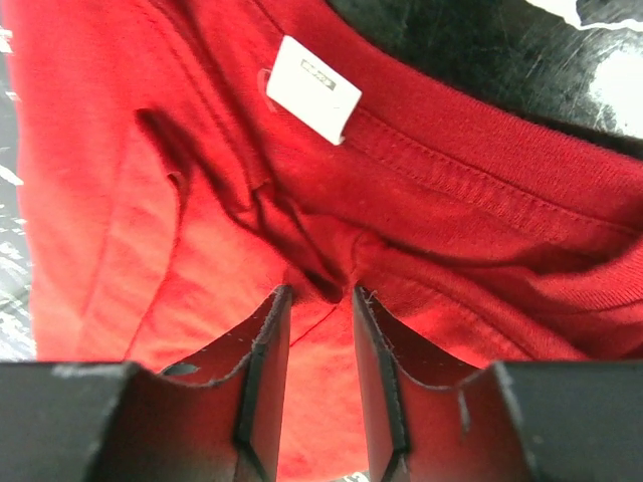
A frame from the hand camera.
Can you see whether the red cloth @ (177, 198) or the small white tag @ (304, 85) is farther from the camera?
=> the red cloth
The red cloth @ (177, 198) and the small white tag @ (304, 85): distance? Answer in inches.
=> 2.4 inches
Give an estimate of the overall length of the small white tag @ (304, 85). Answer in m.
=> 0.025 metres
